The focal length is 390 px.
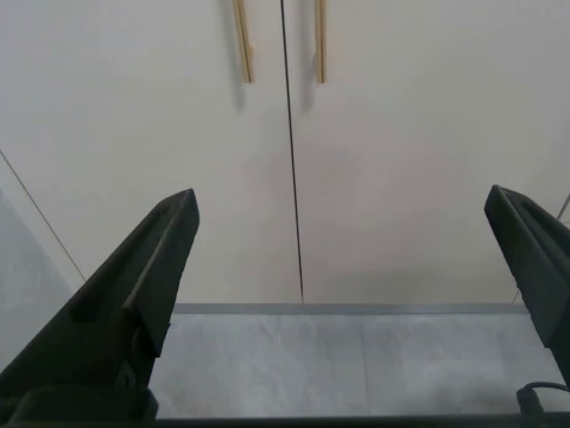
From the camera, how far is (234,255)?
65.9 centimetres

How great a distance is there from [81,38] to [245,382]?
62.0cm

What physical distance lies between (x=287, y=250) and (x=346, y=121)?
250 millimetres

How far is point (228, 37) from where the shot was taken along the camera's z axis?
423 millimetres

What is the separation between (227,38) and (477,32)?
0.876 feet

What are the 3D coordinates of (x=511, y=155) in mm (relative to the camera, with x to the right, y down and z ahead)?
(299, -78, 486)

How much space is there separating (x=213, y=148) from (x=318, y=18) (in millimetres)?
212

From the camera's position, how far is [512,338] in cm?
76.6

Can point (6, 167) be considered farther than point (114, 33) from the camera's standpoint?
Yes

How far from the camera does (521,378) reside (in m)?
0.705

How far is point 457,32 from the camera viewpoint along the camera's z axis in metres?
0.395

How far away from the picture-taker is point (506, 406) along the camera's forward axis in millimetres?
674

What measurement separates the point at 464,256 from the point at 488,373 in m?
0.280

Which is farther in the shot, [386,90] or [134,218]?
[134,218]

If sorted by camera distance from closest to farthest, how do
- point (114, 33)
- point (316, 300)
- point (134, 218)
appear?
point (114, 33) < point (134, 218) < point (316, 300)

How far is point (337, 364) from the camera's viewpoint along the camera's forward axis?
75.9 centimetres

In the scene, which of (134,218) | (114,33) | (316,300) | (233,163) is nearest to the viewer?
(114,33)

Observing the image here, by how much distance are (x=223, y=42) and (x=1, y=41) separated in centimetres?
24.9

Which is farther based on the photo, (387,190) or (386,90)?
(387,190)

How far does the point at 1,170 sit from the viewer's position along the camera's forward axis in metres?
0.586

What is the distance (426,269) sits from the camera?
2.128 feet

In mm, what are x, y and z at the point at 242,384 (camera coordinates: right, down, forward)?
(-80, 328, 747)

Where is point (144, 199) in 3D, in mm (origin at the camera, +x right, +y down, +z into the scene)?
(-208, -22, 594)
